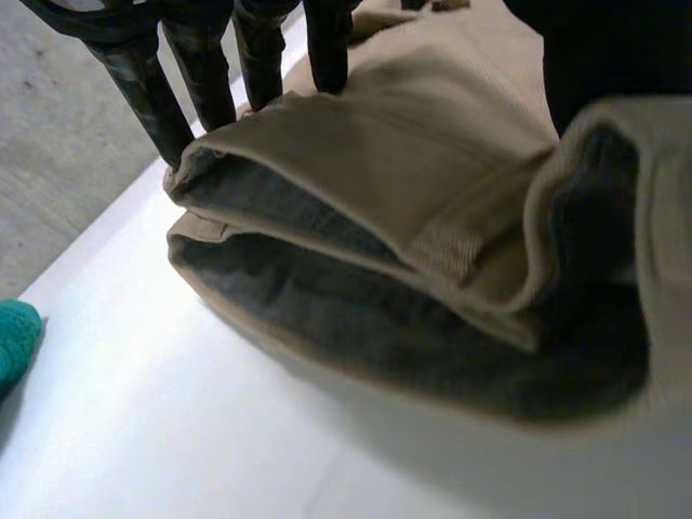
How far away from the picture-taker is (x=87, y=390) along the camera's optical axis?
209mm

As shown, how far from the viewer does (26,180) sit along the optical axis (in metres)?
0.493

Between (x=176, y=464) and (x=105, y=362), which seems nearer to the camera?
(x=176, y=464)

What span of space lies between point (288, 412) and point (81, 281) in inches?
12.09

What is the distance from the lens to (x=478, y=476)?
8.8cm

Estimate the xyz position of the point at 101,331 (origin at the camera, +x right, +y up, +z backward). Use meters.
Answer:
(-0.146, -0.041, -0.251)

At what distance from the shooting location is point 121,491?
144 mm

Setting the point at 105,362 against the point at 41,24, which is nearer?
the point at 105,362

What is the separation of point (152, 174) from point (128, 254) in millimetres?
229

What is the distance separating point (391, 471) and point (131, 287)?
23.1 cm

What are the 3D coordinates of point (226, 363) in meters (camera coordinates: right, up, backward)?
(-0.045, -0.038, -0.160)

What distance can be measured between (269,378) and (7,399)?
228 millimetres

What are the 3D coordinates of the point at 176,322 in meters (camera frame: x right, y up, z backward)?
(-0.082, -0.029, -0.204)

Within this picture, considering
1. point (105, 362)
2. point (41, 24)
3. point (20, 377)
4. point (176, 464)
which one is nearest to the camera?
point (176, 464)

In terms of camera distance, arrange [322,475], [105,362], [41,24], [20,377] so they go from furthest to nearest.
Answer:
[41,24] → [20,377] → [105,362] → [322,475]

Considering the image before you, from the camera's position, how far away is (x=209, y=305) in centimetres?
19.5

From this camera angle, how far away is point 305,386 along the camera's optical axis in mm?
132

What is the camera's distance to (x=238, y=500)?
116 mm

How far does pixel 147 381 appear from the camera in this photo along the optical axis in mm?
183

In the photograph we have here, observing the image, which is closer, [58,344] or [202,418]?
[202,418]

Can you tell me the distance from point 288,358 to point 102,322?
17.3cm

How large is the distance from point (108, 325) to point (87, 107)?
15.94 inches

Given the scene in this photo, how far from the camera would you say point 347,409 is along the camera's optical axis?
0.118m
